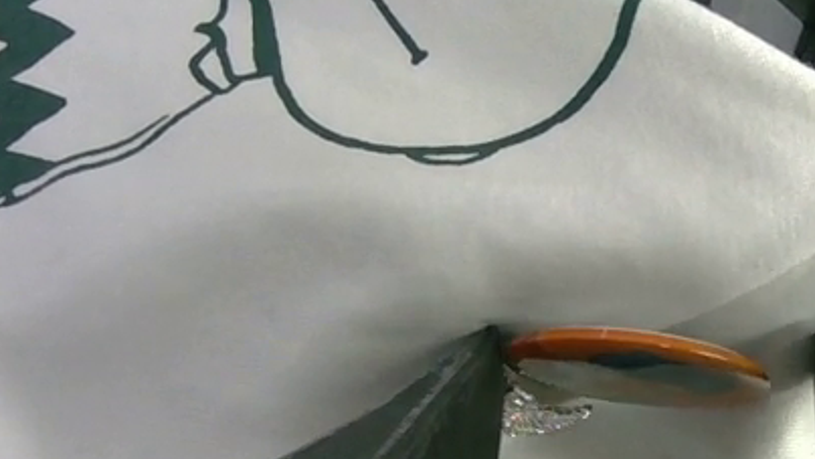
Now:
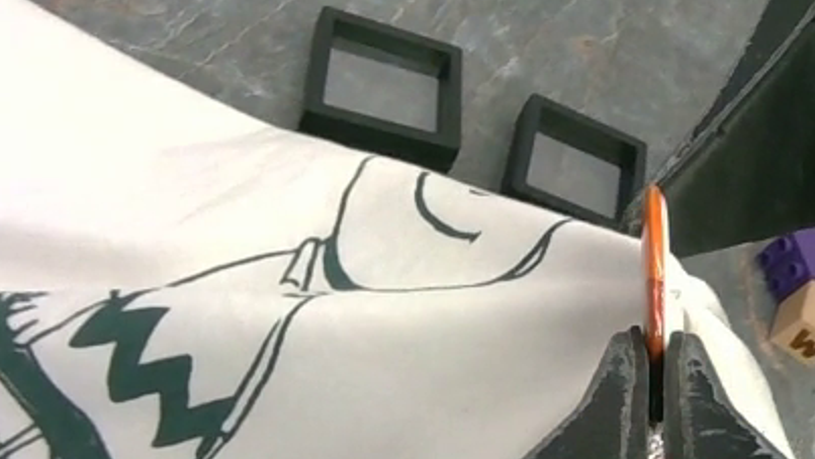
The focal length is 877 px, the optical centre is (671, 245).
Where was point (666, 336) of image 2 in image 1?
moved
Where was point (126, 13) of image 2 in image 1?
out of view
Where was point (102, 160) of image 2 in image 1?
out of view
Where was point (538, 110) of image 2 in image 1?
out of view
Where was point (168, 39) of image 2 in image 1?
out of view
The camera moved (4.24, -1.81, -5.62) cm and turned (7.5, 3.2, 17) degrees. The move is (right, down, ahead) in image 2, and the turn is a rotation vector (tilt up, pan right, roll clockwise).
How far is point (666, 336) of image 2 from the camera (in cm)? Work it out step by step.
Match in image 1: it moved, so can't triangulate
Depth ≈ 13.8 cm
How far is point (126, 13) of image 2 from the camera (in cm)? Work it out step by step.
Match in image 1: out of view, so can't triangulate
Depth ≈ 37.4 cm
